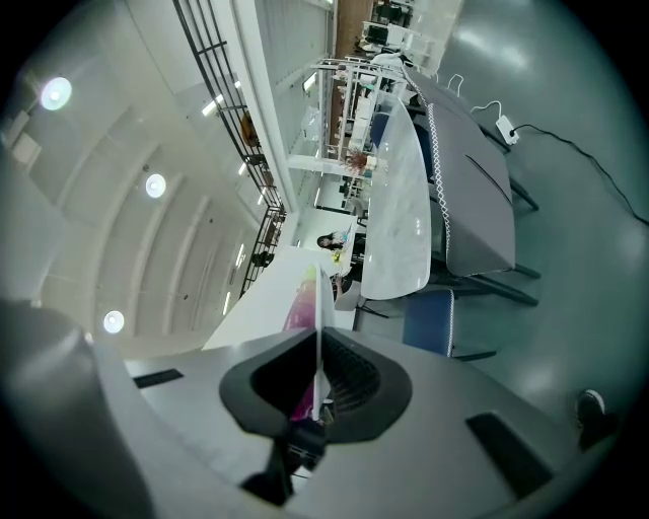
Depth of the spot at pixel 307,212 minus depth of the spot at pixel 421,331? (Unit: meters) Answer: Approximately 6.07 metres.
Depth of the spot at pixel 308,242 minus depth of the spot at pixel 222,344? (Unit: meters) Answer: Approximately 3.15 metres.
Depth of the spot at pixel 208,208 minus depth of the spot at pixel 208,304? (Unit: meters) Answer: Approximately -0.83 metres.
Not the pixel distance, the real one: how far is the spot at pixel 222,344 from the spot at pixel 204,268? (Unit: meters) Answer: Approximately 3.90 metres.
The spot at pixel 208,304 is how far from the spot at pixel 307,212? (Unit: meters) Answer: Approximately 6.33 metres.
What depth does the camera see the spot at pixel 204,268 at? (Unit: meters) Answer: Approximately 5.58 metres.
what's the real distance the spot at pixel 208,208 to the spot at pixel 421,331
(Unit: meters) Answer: Approximately 7.19 metres.
